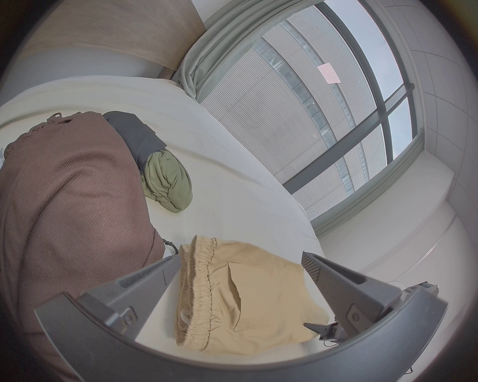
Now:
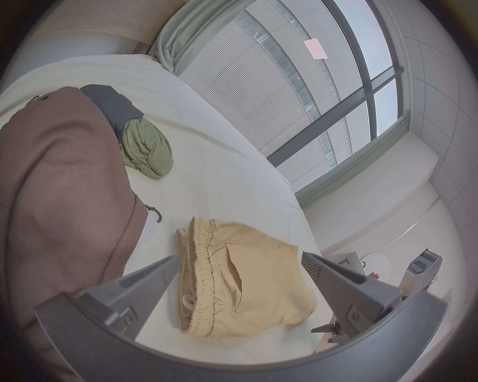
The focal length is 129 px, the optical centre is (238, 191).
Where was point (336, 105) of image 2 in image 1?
[352, 130]
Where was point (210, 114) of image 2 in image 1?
[229, 141]
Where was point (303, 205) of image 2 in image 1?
[318, 234]
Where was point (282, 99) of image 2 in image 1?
[298, 126]
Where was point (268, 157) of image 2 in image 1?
[284, 184]
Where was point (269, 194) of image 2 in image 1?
[284, 224]
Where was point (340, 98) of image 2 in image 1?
[355, 122]
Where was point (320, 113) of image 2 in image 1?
[336, 138]
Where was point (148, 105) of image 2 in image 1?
[171, 133]
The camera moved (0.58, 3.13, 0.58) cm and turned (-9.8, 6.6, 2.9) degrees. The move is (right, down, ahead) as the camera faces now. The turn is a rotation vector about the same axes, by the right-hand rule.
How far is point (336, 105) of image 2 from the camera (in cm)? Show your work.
In image 1: (352, 130)
Lens distortion: too large to triangulate
Depth ≈ 109.7 cm
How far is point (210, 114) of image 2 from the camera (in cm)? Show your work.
In image 1: (229, 141)
Lens distortion: too large to triangulate
Depth ≈ 71.1 cm
